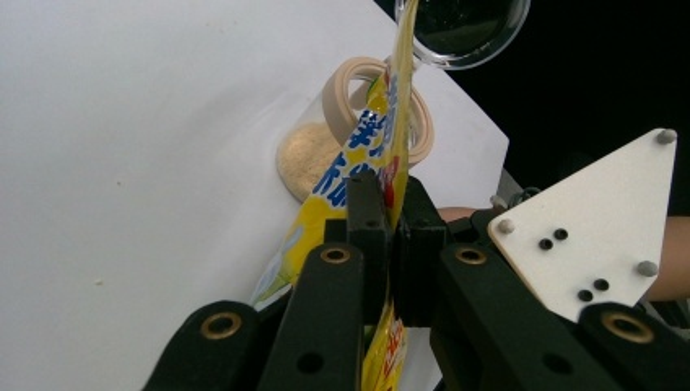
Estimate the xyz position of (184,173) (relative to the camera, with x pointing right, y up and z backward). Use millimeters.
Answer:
(-107, 15, -234)

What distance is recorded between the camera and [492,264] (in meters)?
0.071

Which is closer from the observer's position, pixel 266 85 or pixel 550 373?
pixel 550 373

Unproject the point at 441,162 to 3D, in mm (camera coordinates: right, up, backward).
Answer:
(108, 38, -394)

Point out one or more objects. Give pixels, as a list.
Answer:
- yellow film [383,155]

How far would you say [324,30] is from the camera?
37.2 centimetres

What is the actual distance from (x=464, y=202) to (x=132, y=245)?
31.5 centimetres

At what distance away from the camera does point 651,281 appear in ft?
0.417

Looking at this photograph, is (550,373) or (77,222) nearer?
(550,373)

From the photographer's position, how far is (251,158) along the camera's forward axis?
10.45 inches

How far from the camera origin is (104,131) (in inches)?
8.53

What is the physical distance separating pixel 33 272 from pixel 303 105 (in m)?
0.219

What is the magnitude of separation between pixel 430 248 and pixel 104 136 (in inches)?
8.68

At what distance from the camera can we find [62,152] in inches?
7.87

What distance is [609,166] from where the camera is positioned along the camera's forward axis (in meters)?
0.138

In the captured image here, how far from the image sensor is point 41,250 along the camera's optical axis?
0.585 ft

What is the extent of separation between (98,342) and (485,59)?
27.8 centimetres

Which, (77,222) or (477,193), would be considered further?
(477,193)
